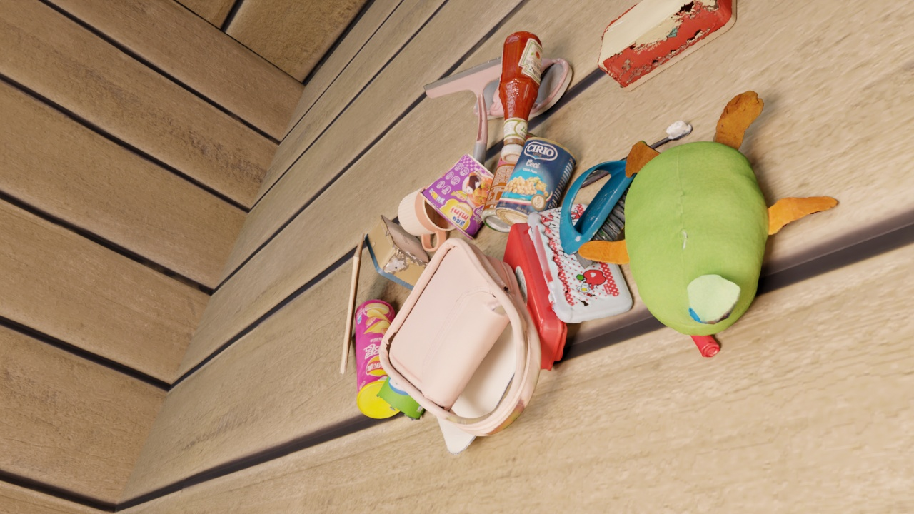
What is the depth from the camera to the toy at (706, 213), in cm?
59.8
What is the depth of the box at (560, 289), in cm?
76.3
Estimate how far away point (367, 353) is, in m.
0.999
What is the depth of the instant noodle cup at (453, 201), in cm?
101.8
